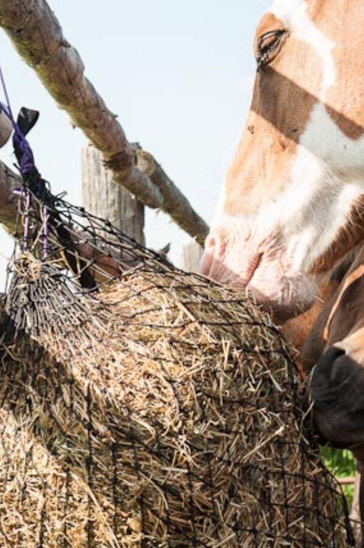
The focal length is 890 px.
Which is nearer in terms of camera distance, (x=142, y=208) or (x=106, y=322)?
(x=106, y=322)

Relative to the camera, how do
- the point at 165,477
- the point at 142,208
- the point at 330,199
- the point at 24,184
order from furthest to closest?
the point at 142,208, the point at 330,199, the point at 24,184, the point at 165,477

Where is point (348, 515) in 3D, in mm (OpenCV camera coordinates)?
(359, 522, 1906)

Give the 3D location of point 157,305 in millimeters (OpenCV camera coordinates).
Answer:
(-52, 66, 1848)

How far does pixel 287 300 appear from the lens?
2524 millimetres

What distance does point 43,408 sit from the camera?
68.4 inches

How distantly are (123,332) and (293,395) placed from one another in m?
0.41

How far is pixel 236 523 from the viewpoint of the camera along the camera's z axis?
1656 millimetres

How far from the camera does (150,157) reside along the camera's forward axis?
5.28m

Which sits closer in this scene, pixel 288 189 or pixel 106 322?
pixel 106 322

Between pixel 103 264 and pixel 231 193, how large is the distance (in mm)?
619

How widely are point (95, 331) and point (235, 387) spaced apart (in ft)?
0.98

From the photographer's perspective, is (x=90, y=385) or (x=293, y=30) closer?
(x=90, y=385)

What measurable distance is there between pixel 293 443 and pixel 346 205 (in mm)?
894

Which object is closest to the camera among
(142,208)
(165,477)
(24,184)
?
(165,477)

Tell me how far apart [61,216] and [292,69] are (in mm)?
889

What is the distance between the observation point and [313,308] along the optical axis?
10.9ft

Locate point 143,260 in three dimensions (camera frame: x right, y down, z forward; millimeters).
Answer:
(-89, -29, 2050)

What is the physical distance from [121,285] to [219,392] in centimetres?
36

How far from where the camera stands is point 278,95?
8.40 ft

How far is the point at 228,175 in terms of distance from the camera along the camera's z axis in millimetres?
2699

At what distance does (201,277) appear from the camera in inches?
79.7

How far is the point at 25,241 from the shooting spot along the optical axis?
1.99m
